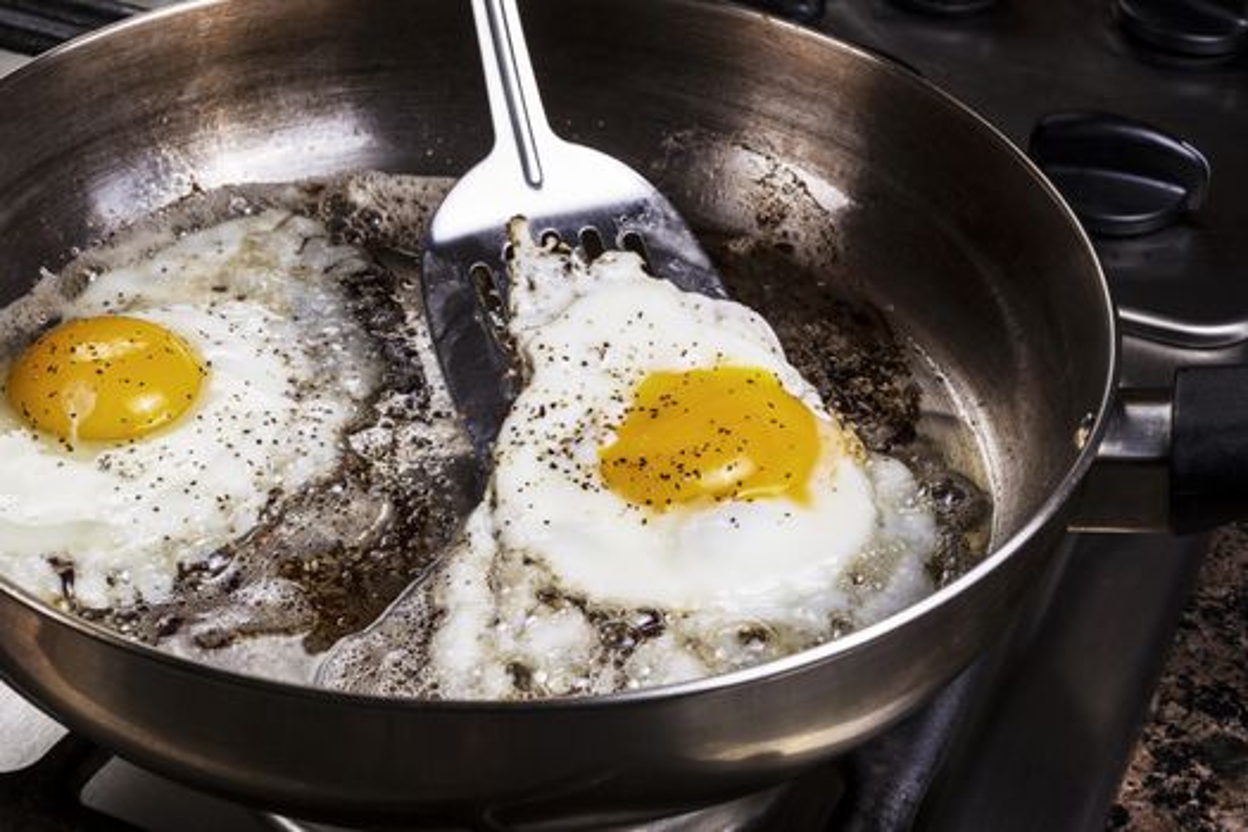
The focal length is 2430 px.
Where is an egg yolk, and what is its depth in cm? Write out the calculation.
Pixel: (711, 440)
Edge pixels: (600, 450), (818, 431)
Apparent span = sqrt((818 - 600)^2 + (450 - 431)^2) = 219 px
Actual span ≈ 4.4 cm
Distance = focal length * actual span / apparent span = 2430 * 4.4 / 219 = 48.8 cm
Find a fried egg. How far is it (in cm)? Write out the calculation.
Pixel: (662, 498)
Edge pixels: (471, 517), (914, 483)
Apparent span = sqrt((914 - 471)^2 + (517 - 483)^2) = 444 px
Actual span ≈ 8.8 cm
Distance = focal length * actual span / apparent span = 2430 * 8.8 / 444 = 48.2 cm
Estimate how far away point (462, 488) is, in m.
0.507
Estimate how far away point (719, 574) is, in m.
0.469
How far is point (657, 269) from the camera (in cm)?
54.5
